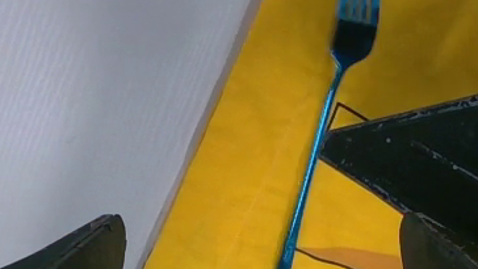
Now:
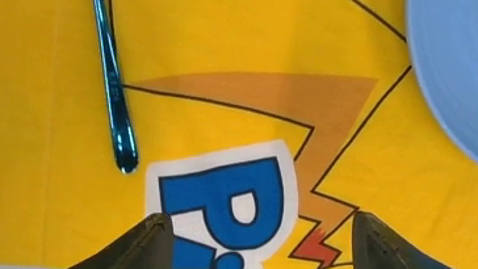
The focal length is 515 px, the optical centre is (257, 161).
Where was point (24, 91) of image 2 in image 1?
[214, 236]
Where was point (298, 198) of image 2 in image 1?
out of view
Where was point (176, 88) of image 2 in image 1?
[331, 257]
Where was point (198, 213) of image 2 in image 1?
out of view
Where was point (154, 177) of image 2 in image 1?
out of view
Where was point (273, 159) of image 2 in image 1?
out of view
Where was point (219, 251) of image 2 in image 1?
out of view
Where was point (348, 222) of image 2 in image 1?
out of view
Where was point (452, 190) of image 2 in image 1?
out of view
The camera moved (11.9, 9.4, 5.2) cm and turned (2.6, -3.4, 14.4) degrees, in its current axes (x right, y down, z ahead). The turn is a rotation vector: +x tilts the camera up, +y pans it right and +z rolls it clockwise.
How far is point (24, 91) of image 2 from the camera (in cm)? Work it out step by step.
Match in image 1: (214, 236)
Lens distortion: small
With the camera's turn undone = (214, 236) rotated by (-2.6, 3.4, -14.4) degrees = (267, 264)
Disparity in x = 267 - 24 = 243 px
Pixels from centre = 267 - 257 = 10 px
Depth = (focal length * move right - pixels from centre * move ahead) / disparity = (515 * 11.9 - 10 * 5.2) / 243 = (6128.5 - 52) / 243 = 6076.5 / 243 = 25.0 cm
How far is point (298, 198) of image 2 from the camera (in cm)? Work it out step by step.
Match in image 1: out of view, so can't triangulate
Estimated depth ≈ 28.2 cm
